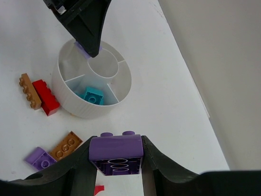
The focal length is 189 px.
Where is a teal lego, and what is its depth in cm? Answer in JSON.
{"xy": [92, 97], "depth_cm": 33.4}
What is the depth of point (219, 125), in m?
0.641
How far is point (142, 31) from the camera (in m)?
0.617
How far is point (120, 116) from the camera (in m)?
0.459
